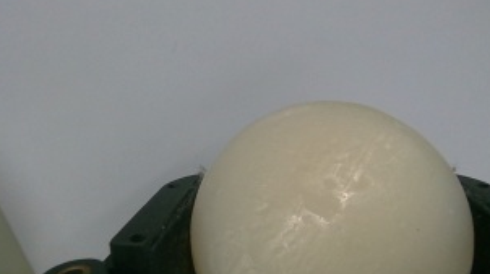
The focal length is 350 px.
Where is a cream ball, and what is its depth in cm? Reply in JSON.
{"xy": [333, 229], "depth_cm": 6.7}
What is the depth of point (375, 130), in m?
0.08
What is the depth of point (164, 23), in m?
0.22
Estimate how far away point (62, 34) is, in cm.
21.6
